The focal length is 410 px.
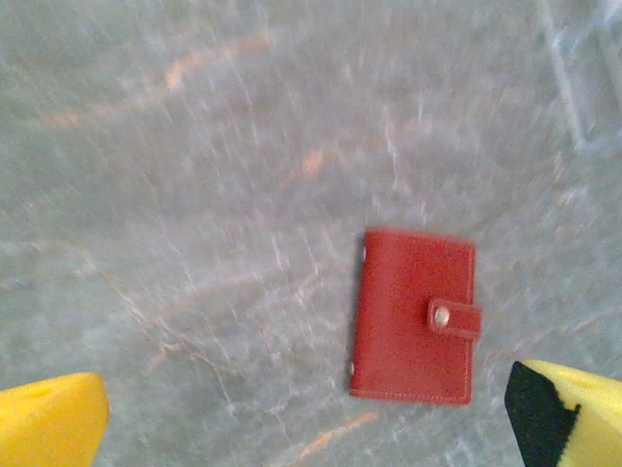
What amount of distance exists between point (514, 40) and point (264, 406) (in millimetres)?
342

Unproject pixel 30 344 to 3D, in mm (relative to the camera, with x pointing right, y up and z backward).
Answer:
(-162, -64, -230)

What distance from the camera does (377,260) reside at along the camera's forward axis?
0.26m

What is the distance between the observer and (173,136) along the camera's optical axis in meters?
0.27

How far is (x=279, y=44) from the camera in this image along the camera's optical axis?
299 mm

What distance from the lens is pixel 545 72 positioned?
338mm

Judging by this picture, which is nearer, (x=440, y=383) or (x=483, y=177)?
(x=440, y=383)

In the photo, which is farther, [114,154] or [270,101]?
[270,101]

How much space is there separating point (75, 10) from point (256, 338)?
25.7 centimetres

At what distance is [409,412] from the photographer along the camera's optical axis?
0.855ft

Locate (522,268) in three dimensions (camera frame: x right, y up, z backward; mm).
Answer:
(152, -25, -296)

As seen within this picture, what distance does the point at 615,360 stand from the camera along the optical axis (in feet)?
0.96

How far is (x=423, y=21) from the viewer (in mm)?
327

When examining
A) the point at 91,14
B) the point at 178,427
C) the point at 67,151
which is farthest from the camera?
the point at 91,14

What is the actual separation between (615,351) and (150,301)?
32.1 centimetres

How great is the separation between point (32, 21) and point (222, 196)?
0.18 meters

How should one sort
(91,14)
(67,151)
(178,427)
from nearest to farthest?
1. (178,427)
2. (67,151)
3. (91,14)

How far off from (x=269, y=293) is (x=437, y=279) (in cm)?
10.8

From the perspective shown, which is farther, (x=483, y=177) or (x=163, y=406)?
(x=483, y=177)

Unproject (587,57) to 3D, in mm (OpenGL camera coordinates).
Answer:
(223, 142, -333)

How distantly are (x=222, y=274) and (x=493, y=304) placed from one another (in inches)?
7.34

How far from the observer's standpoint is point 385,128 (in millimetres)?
300

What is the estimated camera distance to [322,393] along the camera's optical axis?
0.25 metres
